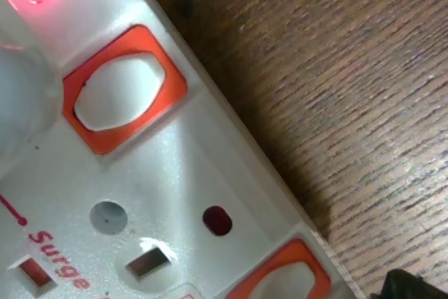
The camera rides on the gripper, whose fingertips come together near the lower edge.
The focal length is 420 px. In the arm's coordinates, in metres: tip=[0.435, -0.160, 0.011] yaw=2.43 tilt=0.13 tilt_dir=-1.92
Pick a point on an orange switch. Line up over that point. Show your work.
Orange switch: at (283, 289)
Spot straight below the gripper: (181, 287)
Gap right in the picture ~ 0.022 m
Gap up in the picture ~ 0.005 m
Picture right, in the arm's axes = (cos(yaw), sin(yaw)) = (cos(2.43), sin(2.43)) = (-0.757, 0.653)
Picture up, in the arm's axes = (-sin(yaw), cos(yaw)) = (-0.653, -0.757)
Move = gap right * picture right + gap up * picture up = 0.022 * (-0.757, 0.653) + 0.005 * (-0.653, -0.757) = (-0.020, 0.011) m
Goal = tip + move = (0.435, -0.160) + (-0.020, 0.011) = (0.415, -0.149) m
Length of the move = sqrt((-0.020)**2 + 0.011**2) = 0.023 m
Lined up before the move (within 0.02 m)? 0.023 >= 0.02, so no
